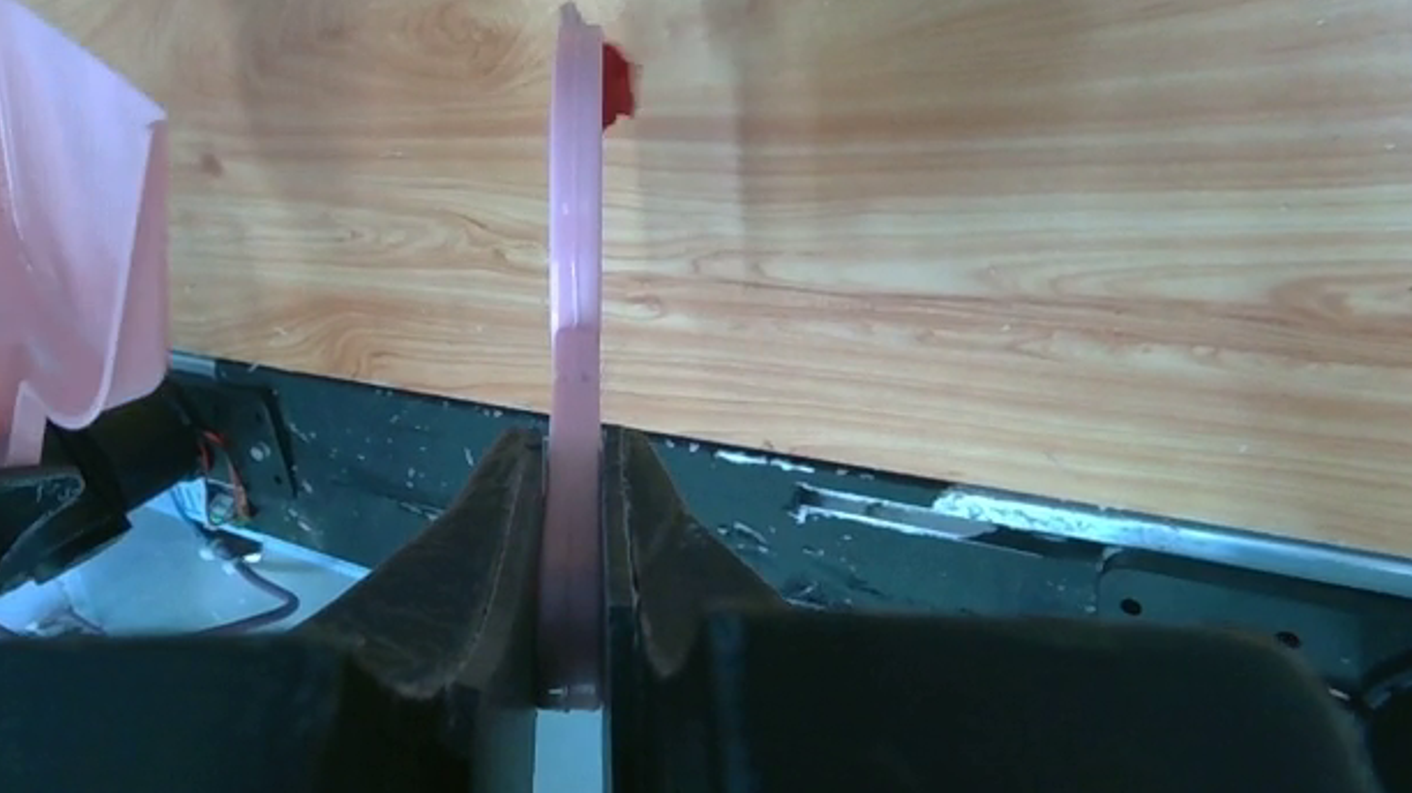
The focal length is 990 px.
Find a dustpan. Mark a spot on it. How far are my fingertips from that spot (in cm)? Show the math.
Where the fingertips would meet: at (529, 437), depth ≈ 14.9 cm
Dustpan: at (51, 208), depth ≈ 35.0 cm
Forward = object depth - fingertip depth = 35.0 - 14.9 = 20.1 cm
Right of the fingertips ≈ -17.8 cm
Down from the fingertips ≈ -5.7 cm
Total distance = √(forward² + right² + down²) = √(20.1² + (-17.8)² + (-5.7)²) = 27.4 cm
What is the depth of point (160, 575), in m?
0.722
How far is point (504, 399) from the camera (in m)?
0.452
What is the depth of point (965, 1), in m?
0.277
